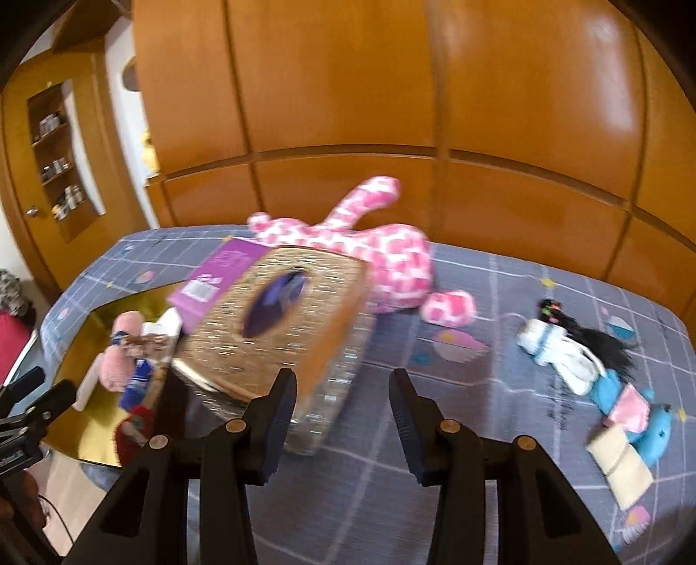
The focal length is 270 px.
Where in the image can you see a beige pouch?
(617, 469)

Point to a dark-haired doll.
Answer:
(602, 345)

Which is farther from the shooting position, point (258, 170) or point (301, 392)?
point (258, 170)

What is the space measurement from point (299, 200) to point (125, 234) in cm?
186.5

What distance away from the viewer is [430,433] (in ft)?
0.242

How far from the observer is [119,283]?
19.57 inches

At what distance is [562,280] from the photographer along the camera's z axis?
1.131ft

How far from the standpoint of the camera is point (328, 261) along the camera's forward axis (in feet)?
0.802

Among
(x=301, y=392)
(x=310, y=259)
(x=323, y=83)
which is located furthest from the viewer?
(x=323, y=83)

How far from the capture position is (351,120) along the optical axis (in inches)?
14.84

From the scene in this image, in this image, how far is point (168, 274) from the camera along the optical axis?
47.5 cm

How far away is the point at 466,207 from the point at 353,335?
1.142 feet

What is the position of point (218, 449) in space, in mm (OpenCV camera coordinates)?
(-36, 42, 63)

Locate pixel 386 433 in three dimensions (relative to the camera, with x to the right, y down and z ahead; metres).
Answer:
(0.041, 0.120, 0.223)

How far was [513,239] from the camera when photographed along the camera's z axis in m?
0.408

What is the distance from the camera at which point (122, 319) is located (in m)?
0.305

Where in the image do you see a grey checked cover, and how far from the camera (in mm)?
[500, 304], 328 mm

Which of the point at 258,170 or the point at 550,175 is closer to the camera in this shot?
the point at 550,175

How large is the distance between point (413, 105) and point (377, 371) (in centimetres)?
39.3

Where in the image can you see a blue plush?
[653, 430]

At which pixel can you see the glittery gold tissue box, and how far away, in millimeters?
(278, 317), 195 millimeters

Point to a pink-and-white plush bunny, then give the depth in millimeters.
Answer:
(383, 260), 254 millimeters

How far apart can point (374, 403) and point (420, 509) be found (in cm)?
11.4
